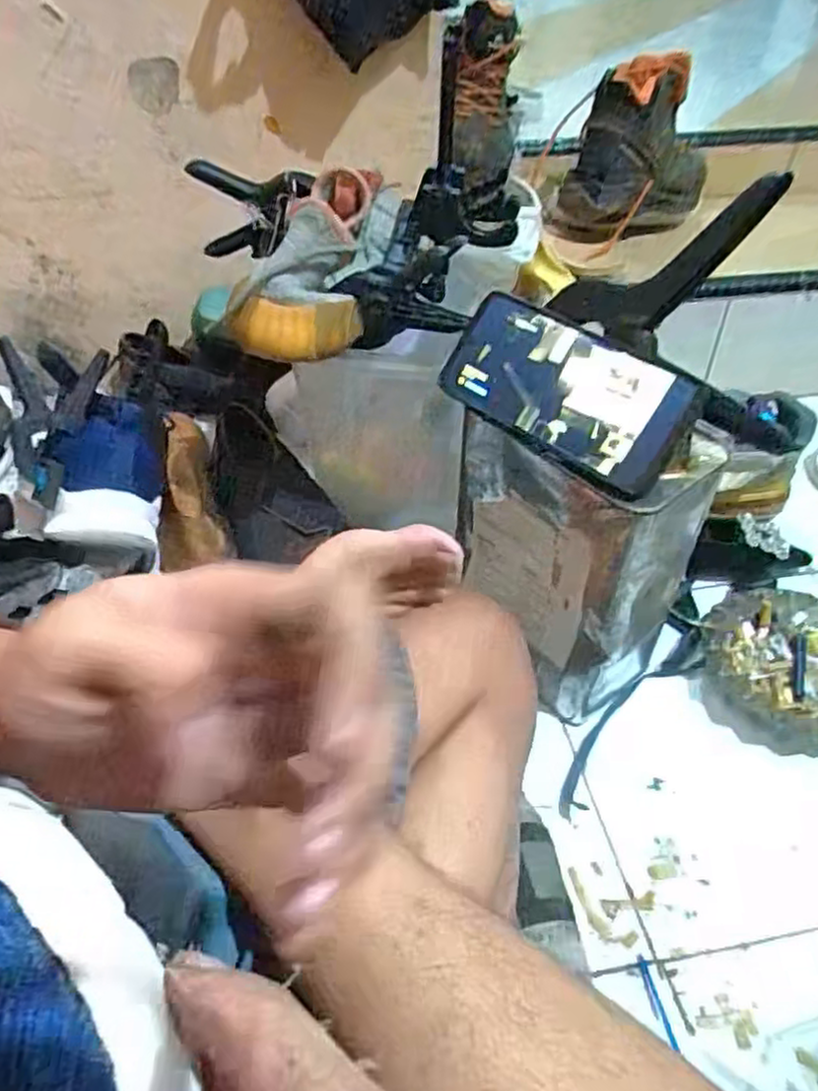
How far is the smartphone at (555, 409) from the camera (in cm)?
47.5
